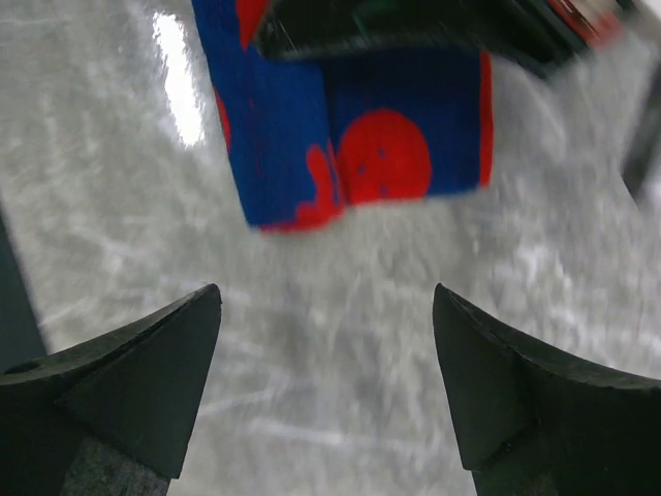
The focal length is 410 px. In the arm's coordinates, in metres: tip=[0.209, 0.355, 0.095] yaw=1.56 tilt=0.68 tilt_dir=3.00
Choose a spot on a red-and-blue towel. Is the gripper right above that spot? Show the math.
Red-and-blue towel: at (326, 136)
Where the gripper would land: (316, 248)
Offset right in the picture ≈ 0.004 m
Offset up in the picture ≈ 0.059 m
Picture right, in the arm's axes = (cos(yaw), sin(yaw)) = (cos(1.56), sin(1.56)) = (0.011, 1.000)
Picture up, in the arm's axes = (-sin(yaw), cos(yaw)) = (-1.000, 0.011)
Move = offset right × picture right + offset up × picture up = 0.004 × (0.011, 1.000) + 0.059 × (-1.000, 0.011) = (-0.059, 0.005) m
Goal = tip + move = (0.209, 0.355) + (-0.059, 0.005) = (0.150, 0.360) m
Distance to move = √((-0.059)² + 0.005²) = 0.059 m
Lined up (within 0.02 m)? 0.059 ≥ 0.02, so no
